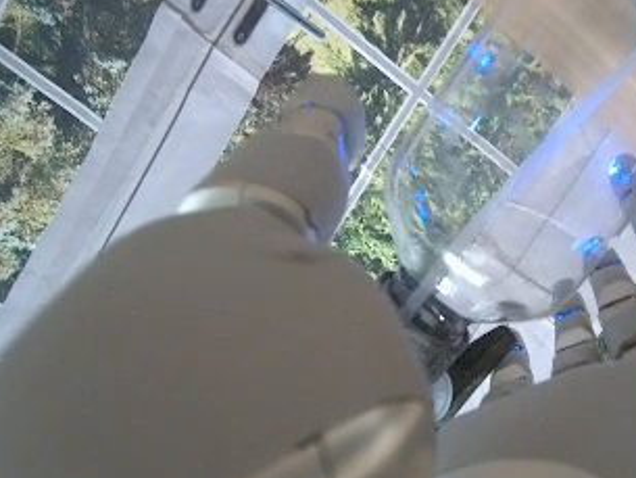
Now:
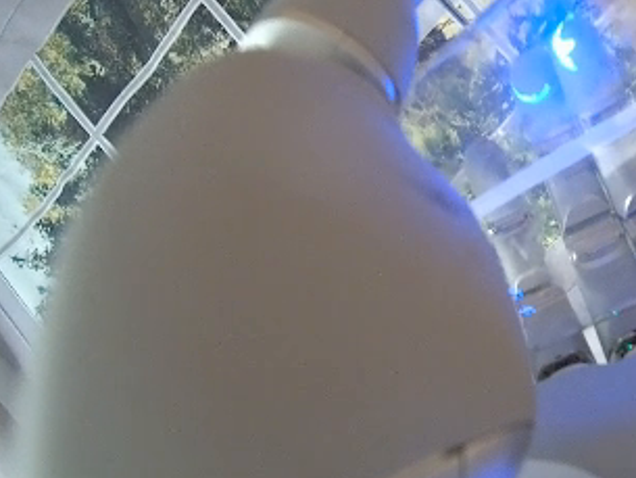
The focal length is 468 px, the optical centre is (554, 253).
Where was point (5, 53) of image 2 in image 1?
out of view
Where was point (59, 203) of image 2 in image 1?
out of view
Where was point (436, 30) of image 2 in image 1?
[288, 46]
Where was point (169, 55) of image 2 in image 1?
out of view
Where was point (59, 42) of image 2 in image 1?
out of view
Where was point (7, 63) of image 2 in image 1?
out of view
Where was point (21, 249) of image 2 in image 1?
out of view
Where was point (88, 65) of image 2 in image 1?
out of view
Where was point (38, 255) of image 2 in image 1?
out of view
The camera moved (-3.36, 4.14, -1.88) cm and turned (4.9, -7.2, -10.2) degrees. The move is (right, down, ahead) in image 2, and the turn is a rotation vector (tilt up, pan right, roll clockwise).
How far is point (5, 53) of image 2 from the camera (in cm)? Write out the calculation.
Match in image 1: out of view, so can't triangulate
Depth by eye ≈ 55.1 cm
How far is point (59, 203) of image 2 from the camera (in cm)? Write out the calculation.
Match in image 1: out of view, so can't triangulate
Depth by eye ≈ 55.1 cm
